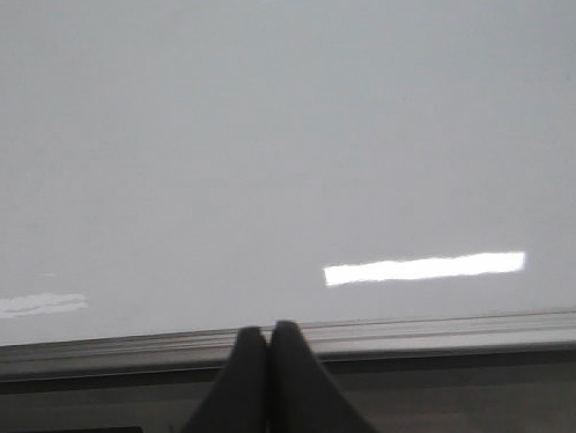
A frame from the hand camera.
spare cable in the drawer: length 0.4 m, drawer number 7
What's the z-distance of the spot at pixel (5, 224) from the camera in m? About 0.362 m.
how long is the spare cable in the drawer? 0.4 m
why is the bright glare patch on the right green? it isn't green, it's white
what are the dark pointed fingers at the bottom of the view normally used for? gripping and picking things up
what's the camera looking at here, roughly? A smooth pale grey panel with a metal rail along its lower edge.
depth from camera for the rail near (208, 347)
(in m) 0.325 m from the camera.
